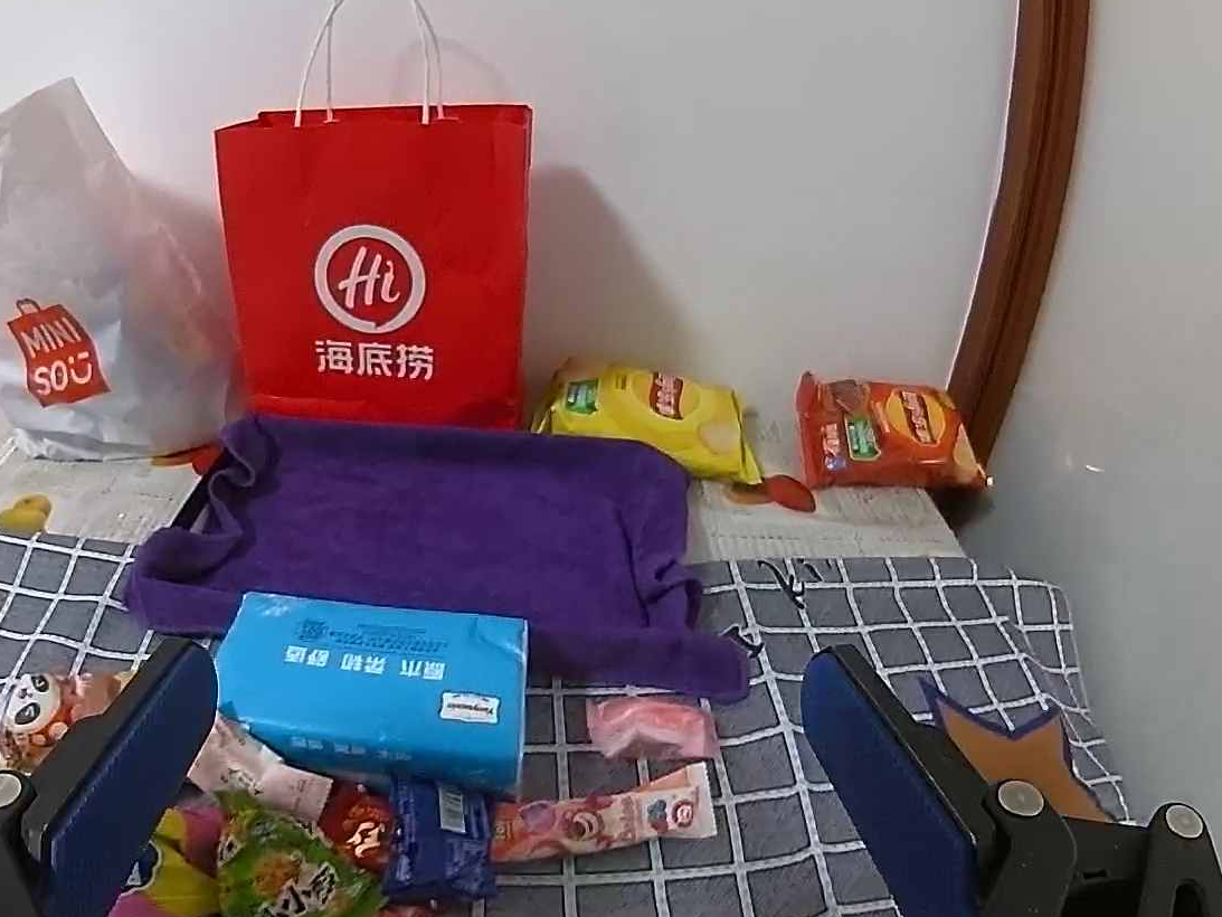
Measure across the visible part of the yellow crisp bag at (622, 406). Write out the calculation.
Actual size ≈ 17.7 cm
Opposite edges: (549, 385), (752, 444)
Size in the image = √((752 - 549)² + (444 - 385)²) = 211 px
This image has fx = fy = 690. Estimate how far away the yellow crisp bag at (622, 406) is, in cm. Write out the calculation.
Depth = focal length × actual size / size in the image = 690 × 17.7 / 211 = 57.9 cm
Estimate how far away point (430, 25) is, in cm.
48.7
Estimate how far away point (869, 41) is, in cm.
46.5
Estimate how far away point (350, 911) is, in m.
0.232
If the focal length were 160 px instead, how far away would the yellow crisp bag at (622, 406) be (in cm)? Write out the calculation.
Depth = focal length × actual size / size in the image = 160 × 17.7 / 211 = 13.4 cm
